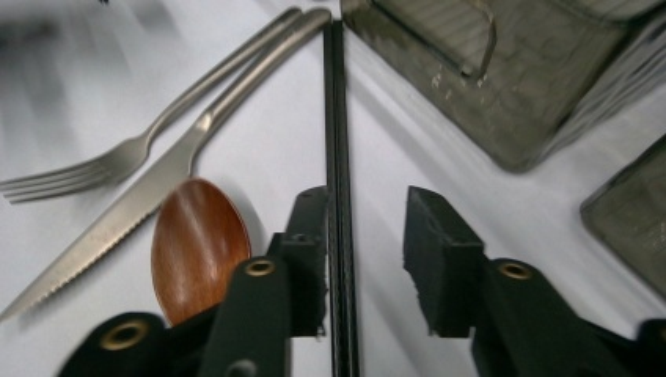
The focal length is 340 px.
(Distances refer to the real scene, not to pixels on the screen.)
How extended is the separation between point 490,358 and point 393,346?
6.8 cm

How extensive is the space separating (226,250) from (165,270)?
0.025 meters

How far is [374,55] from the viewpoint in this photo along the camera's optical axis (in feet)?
0.658

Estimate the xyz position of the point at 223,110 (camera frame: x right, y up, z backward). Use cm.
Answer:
(-6.0, 4.3, -18.7)

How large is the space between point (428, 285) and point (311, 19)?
0.627ft

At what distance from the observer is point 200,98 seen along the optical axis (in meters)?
0.200

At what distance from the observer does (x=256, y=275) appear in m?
0.067

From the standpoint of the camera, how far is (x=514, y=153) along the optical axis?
14.5cm

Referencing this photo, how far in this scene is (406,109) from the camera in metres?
0.178

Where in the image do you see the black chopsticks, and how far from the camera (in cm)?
(338, 157), 16.5 cm

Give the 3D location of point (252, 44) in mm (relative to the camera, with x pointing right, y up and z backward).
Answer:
(-51, 90, -213)

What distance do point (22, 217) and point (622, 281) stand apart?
273 millimetres

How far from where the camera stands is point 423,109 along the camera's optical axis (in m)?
0.177

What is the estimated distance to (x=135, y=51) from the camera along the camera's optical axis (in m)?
0.233

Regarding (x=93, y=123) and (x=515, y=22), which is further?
(x=93, y=123)

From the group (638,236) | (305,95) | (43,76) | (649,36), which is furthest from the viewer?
(43,76)

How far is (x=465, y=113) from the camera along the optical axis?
0.517 feet

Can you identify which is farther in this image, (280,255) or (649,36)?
(649,36)
